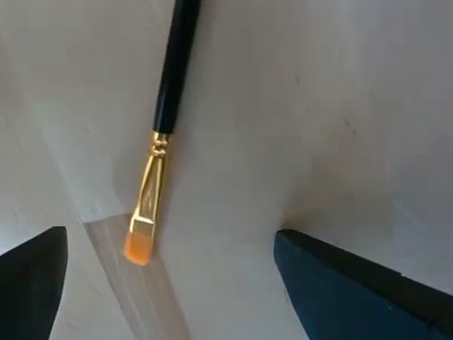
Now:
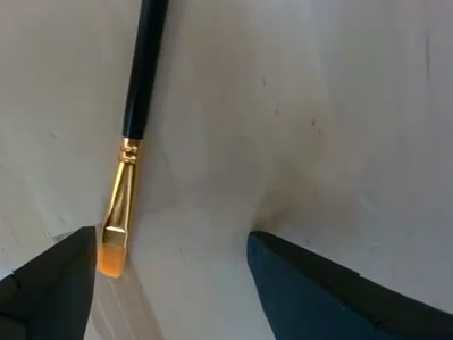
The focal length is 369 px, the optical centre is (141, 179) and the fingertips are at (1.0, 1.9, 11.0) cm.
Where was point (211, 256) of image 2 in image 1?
[239, 247]
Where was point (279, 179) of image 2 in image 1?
[308, 178]
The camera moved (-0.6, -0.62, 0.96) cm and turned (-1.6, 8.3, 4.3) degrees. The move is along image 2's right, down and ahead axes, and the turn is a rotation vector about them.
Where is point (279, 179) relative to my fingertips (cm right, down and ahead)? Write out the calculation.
Match in image 1: (308, 178)
Lens distortion: small
With the camera's turn undone = (308, 178) rotated by (1.6, -8.3, -4.3) degrees = (246, 158)
Disparity in x = 246 - 279 = -33 px
Pixels from centre = 246 - 141 = 105 px
Depth = (focal length * move right - pixels from centre * move ahead) / disparity = (369 * (-0.6) - 105 * 0.96) / (-33) = (-221.4 - 100.8) / (-33) = -322.2 / (-33) = 9.8 cm
Right of the camera = (x - centre x) * depth / focal length = (279 - 141) * 9.8 / 369 = 3.7 cm
Down from the camera = (y - centre y) * depth / focal length = (179 - 179) * 9.8 / 369 = 0.0 cm
Offset = (right, down, depth) - fingertips = (3.7, 0.0, 9.8) - (1.0, 1.9, 11.0) = (2.7, -1.9, -1.2) cm
Between the fingers? no
